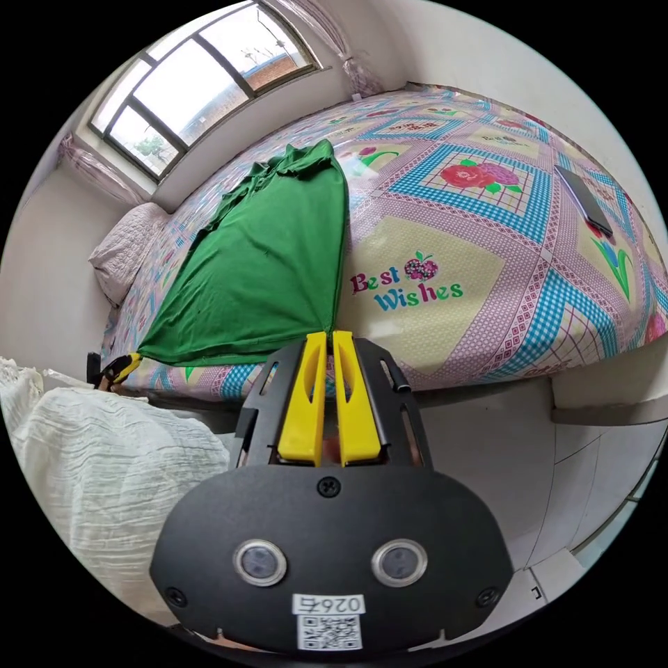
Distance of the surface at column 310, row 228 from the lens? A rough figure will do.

Roughly 347mm.

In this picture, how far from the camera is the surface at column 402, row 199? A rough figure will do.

Roughly 310mm.

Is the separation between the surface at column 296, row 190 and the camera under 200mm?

No.

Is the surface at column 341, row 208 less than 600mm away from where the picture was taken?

Yes.

